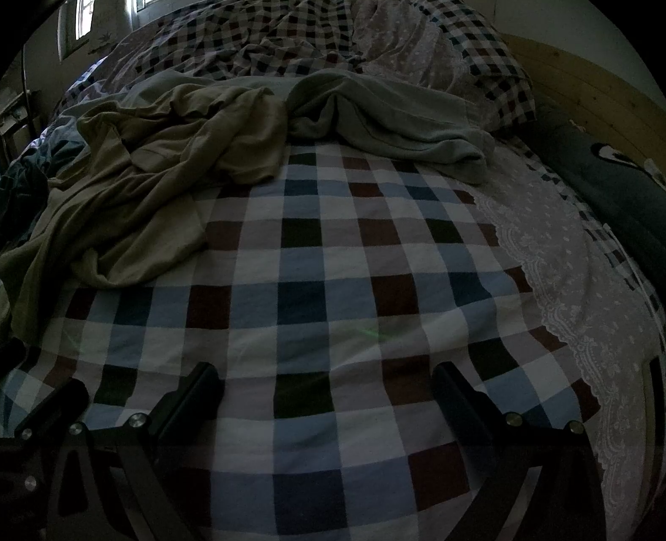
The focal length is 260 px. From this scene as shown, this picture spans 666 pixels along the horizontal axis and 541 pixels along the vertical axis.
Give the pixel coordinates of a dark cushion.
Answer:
(605, 186)

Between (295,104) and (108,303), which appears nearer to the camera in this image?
(108,303)

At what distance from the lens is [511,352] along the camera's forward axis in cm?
11.2

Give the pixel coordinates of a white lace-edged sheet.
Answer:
(576, 267)

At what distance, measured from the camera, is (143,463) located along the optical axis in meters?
0.042

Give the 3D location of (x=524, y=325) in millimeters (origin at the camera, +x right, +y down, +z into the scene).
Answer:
(118, 31, 125)

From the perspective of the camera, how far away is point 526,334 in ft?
0.392

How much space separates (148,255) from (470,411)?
7.64 inches

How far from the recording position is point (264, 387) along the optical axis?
0.332ft

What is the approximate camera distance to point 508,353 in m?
0.112

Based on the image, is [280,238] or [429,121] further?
[429,121]

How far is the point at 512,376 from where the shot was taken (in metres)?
0.101

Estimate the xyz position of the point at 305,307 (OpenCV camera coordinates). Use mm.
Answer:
(-14, 19, 131)

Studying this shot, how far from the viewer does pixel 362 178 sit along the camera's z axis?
21.7 centimetres

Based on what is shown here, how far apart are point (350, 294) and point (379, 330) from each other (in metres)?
0.025

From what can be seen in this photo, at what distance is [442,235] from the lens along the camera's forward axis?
17.6 centimetres

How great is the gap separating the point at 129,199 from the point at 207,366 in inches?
6.13

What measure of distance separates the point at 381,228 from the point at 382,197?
0.129 ft

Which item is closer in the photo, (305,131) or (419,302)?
(419,302)
